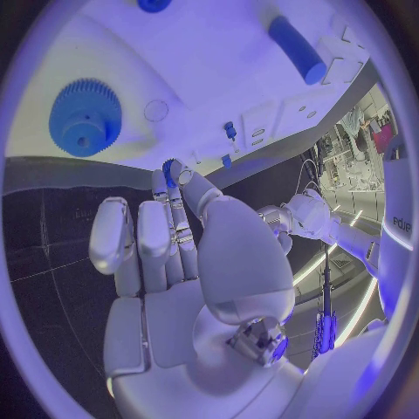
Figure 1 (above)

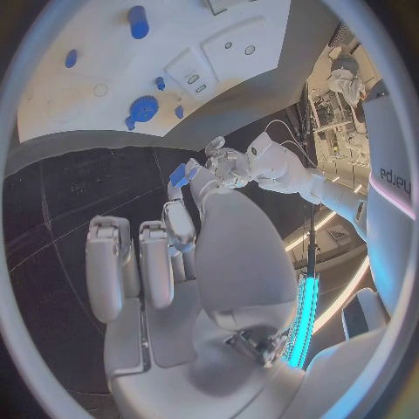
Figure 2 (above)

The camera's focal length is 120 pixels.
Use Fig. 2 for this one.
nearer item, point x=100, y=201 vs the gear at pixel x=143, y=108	the gear at pixel x=143, y=108
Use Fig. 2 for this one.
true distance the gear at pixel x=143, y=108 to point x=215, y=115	274 mm
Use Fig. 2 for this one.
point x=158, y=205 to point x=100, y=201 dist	431 mm
